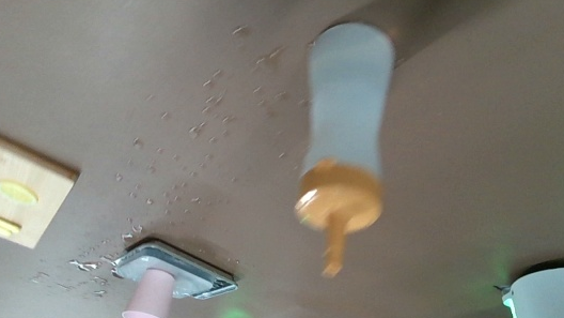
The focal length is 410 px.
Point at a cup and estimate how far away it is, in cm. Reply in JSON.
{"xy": [152, 299], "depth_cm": 68.8}
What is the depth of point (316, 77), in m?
0.33
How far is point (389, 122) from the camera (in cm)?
41.4
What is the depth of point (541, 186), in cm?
45.7
